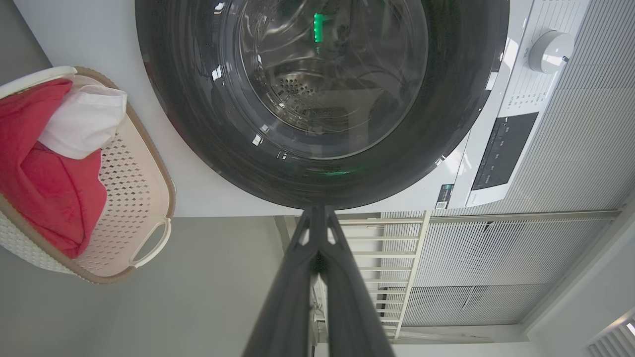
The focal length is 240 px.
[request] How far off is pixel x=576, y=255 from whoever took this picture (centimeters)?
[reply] Approximately 176.7 centimeters.
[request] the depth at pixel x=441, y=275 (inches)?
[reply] 77.3 inches, roughly.
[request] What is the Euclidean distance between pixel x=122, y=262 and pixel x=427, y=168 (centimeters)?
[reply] Around 51.1 centimeters, point to point.
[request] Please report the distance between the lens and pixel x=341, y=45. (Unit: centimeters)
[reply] It's 38.6 centimeters away.
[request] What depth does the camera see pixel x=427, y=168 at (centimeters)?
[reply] Somewhere near 39.8 centimeters.
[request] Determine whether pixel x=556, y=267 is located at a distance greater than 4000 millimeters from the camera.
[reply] no
